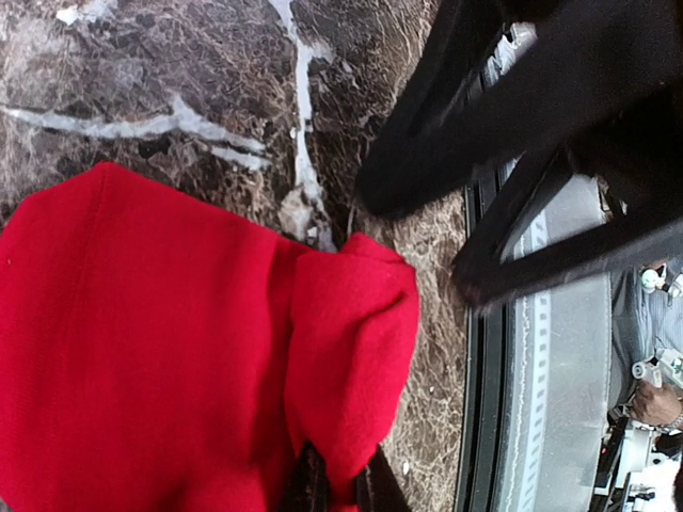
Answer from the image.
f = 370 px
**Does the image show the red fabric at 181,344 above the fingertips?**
Yes.

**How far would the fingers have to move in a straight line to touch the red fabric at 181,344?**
The red fabric at 181,344 lies roughly 5.0 centimetres from the fingertips.

